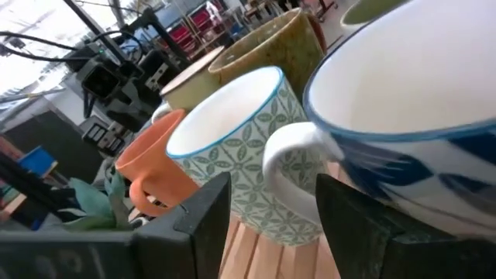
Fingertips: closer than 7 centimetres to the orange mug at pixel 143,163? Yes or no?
No.
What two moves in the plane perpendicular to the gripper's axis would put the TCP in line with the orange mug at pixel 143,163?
Left by 11.1 centimetres; down by 4.4 centimetres.
